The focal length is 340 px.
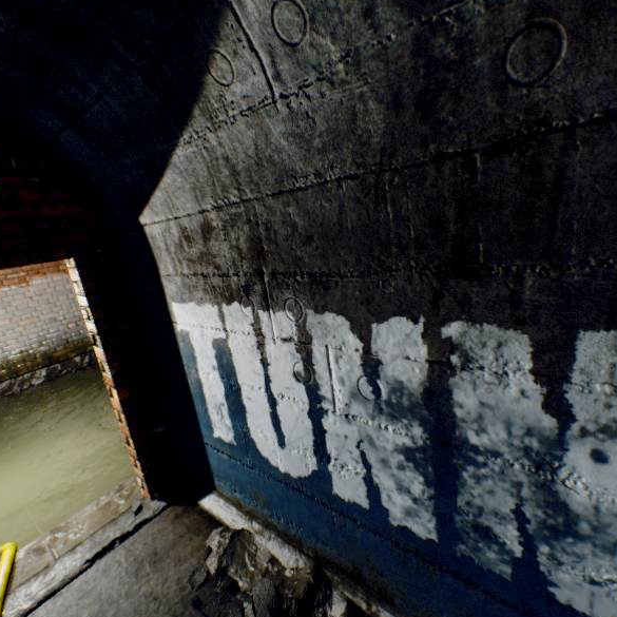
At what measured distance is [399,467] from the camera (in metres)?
1.45

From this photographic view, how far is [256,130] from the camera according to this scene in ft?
4.33

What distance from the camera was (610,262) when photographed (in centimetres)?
84

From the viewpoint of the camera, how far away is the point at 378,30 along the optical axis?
36.0 inches

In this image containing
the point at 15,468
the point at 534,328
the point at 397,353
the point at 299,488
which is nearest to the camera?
the point at 534,328

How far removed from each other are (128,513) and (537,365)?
320cm

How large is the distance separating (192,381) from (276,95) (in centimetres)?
192

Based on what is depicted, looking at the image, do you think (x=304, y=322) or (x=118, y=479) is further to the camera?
(x=118, y=479)

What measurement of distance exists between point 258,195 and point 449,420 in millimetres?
1188

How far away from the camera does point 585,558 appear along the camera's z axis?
107 centimetres

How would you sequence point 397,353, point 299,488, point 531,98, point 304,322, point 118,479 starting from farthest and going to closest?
point 118,479
point 299,488
point 304,322
point 397,353
point 531,98

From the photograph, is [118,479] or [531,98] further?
[118,479]

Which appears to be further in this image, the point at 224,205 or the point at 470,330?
the point at 224,205

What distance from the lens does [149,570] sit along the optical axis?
2293mm

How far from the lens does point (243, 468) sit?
2.33 m

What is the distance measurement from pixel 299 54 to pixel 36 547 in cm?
369

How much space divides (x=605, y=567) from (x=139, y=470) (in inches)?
119

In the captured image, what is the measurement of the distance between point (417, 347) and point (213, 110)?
1230mm

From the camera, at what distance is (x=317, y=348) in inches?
60.9

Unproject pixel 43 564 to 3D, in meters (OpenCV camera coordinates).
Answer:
(-1.93, 1.87, 2.42)

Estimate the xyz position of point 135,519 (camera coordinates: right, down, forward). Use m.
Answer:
(-1.40, 1.71, 2.70)

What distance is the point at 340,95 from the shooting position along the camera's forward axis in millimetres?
1073

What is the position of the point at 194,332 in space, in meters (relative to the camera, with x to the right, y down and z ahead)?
(-0.75, 0.16, 2.21)
